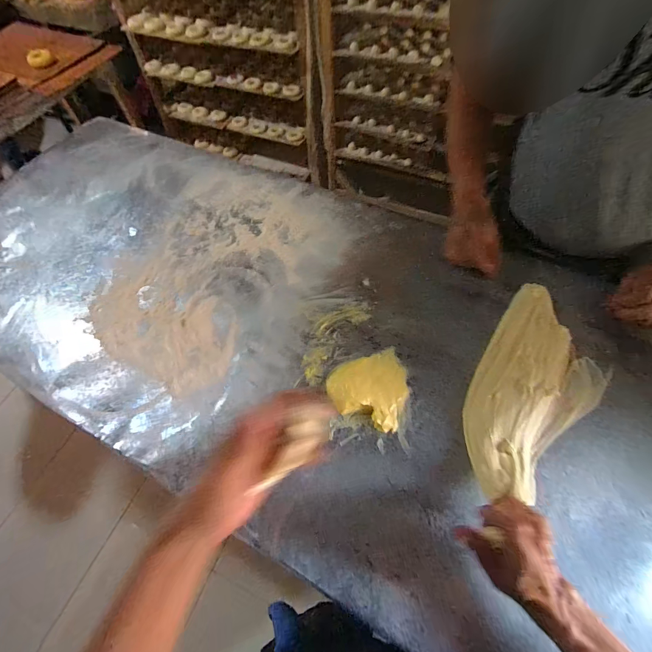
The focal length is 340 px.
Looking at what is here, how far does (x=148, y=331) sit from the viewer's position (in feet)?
1.949

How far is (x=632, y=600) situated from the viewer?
1.275 ft

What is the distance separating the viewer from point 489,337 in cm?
56.3

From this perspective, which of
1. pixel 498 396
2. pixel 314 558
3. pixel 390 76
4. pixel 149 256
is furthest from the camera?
pixel 390 76

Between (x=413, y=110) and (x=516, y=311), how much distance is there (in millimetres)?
1192

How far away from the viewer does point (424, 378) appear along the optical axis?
535mm

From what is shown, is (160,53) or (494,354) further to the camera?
(160,53)

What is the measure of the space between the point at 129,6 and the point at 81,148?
3.989ft

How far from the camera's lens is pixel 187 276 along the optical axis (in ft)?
2.163

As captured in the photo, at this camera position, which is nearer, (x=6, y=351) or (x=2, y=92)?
(x=6, y=351)

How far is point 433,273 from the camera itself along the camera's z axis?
0.613 m

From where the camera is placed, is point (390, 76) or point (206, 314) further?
point (390, 76)

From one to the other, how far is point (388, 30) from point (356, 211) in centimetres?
105.4

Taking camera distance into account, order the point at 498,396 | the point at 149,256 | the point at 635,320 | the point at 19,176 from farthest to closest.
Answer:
the point at 19,176 > the point at 149,256 > the point at 635,320 > the point at 498,396

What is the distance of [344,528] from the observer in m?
0.442

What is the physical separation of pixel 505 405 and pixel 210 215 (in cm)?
66.9

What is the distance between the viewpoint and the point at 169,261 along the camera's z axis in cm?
68.4

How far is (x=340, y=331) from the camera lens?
57.7 cm

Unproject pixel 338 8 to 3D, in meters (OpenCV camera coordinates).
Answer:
(0.043, -1.099, 1.177)

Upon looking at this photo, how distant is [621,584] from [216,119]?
7.124 ft

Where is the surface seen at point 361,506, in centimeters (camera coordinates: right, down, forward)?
(4.8, 24.2, 45.4)

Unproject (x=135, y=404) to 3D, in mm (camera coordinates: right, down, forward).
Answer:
(-297, 122, 530)

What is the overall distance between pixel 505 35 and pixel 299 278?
604mm
